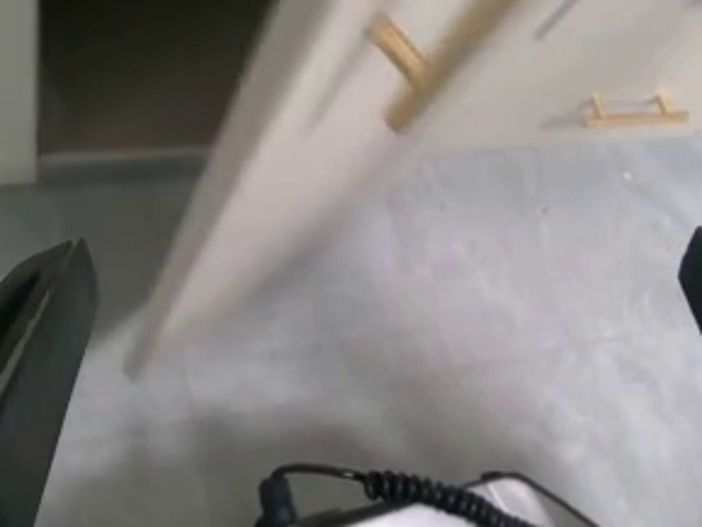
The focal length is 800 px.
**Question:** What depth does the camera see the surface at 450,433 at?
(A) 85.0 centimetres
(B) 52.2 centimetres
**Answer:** A

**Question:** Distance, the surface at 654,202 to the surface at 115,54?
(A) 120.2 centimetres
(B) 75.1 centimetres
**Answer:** B

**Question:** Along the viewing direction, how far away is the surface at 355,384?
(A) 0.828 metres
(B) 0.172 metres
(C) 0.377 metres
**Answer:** A

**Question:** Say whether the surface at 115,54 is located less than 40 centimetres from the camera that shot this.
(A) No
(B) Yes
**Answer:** A

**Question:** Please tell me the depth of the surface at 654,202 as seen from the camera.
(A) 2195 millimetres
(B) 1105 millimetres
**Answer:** B

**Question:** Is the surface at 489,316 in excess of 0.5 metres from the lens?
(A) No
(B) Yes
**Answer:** B

